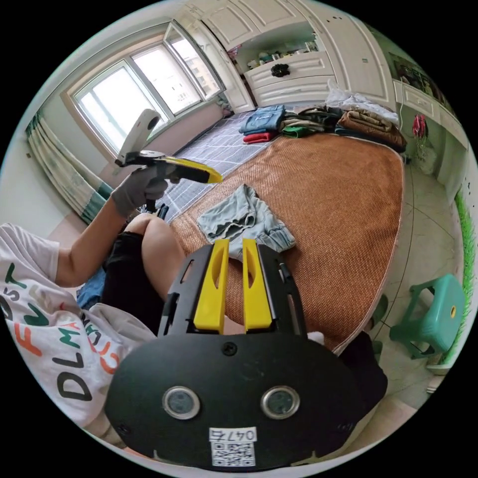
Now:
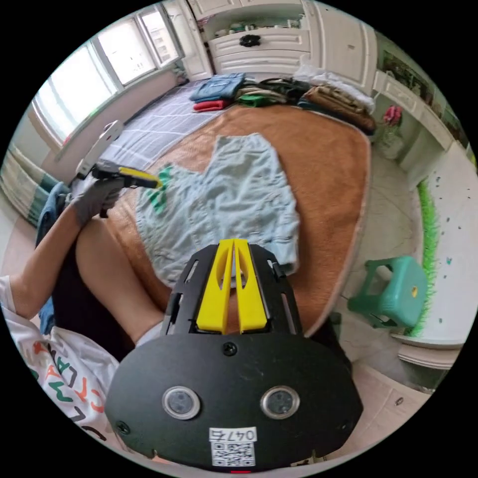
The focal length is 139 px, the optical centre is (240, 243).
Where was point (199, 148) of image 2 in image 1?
[254, 175]
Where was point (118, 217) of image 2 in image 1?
[182, 228]
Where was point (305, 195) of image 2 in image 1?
[348, 213]
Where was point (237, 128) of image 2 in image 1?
[284, 158]
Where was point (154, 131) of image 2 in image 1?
[210, 160]
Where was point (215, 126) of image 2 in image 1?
[265, 156]
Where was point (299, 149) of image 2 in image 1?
[341, 173]
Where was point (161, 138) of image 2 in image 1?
[218, 166]
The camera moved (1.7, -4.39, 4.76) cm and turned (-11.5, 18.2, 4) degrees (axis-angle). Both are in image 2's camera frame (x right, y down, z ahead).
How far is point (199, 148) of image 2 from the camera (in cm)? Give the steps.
Same point in image 1: (254, 175)
Lens distortion: too large to triangulate
Depth by eye ≈ 40.5 cm
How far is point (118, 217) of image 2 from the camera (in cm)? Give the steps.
Same point in image 1: (182, 228)
Lens distortion: too large to triangulate
Depth by eye ≈ 34.4 cm
